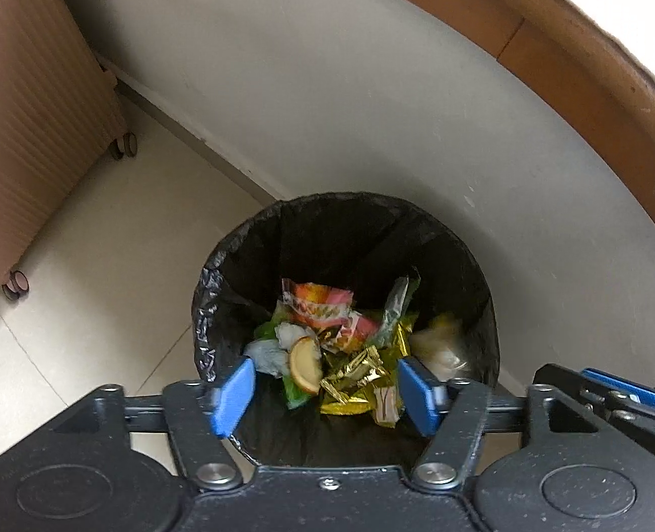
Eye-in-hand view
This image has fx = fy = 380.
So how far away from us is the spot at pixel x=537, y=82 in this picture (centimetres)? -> 16.5 cm
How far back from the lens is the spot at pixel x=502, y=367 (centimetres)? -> 60.1 cm
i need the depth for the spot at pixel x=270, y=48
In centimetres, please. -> 33.3 cm
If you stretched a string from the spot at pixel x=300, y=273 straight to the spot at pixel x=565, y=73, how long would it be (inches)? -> 13.7 in
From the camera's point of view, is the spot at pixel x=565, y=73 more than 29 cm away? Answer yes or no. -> no
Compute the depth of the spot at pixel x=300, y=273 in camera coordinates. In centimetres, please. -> 43.8 cm
